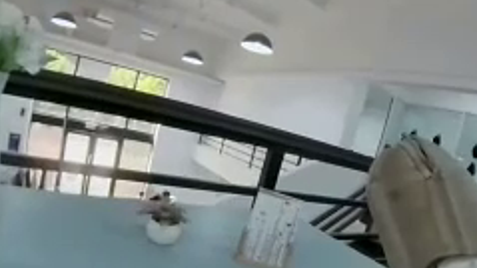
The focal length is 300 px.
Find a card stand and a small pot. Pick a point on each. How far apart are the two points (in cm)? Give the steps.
Card stand: pixel (266, 233), depth ≈ 55.5 cm
Small pot: pixel (164, 233), depth ≈ 50.9 cm
Gap across the image ≈ 18.0 cm
Depth gap = 55.5 − 50.9 = 4.6 cm
Distance = √(gap across the image² + depth gap²) = √(18.0² + 4.6²) = 18.6 cm
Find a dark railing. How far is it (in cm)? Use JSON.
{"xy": [108, 97], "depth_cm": 70.9}
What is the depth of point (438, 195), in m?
0.135
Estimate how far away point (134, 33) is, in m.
5.751
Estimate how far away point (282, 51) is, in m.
5.524
